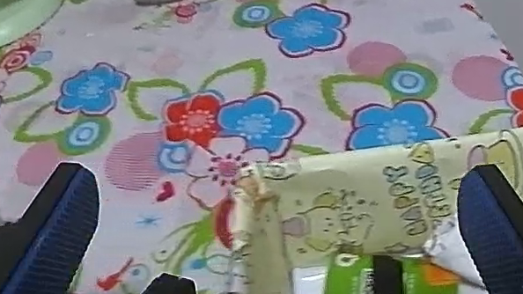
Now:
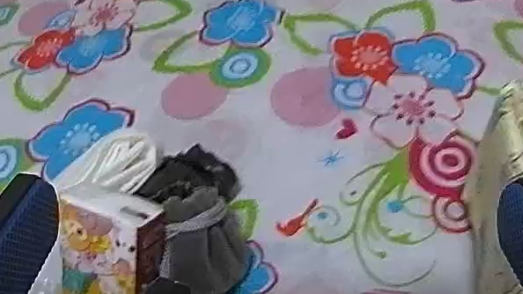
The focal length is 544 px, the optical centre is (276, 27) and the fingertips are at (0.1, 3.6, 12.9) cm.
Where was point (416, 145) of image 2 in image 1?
[224, 206]
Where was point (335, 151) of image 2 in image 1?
[153, 213]
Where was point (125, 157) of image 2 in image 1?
out of view
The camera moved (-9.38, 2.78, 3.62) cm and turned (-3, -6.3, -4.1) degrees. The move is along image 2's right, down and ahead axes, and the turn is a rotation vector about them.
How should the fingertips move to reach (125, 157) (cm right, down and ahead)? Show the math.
Match in image 1: out of view, so can't triangulate
Estimated depth ≈ 28.1 cm
Right of the camera ≈ -8.2 cm
Down from the camera ≈ 7.0 cm
Offset = (right, down, depth) - fingertips = (-8.2, 7.0, 28.1) - (0.1, 3.6, 12.9) = (-8.3, 3.4, 15.2) cm
Between the fingers? no
